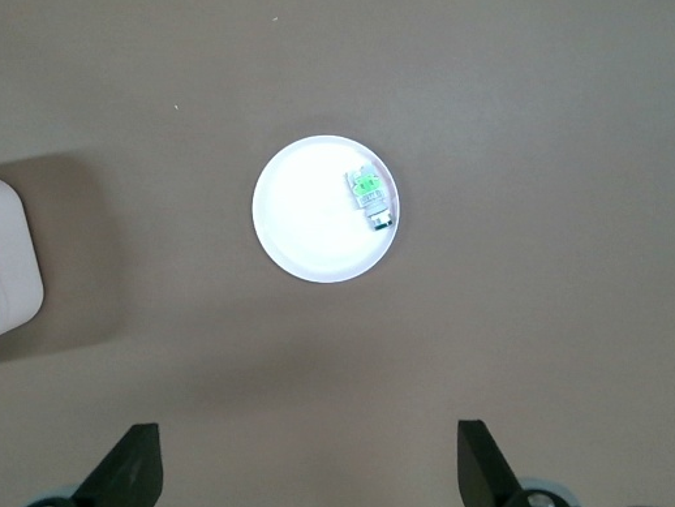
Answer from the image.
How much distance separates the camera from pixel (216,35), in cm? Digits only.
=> 63
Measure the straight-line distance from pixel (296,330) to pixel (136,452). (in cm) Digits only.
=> 54
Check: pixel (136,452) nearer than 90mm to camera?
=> no
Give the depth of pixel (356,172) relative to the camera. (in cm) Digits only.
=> 63
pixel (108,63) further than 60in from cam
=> no
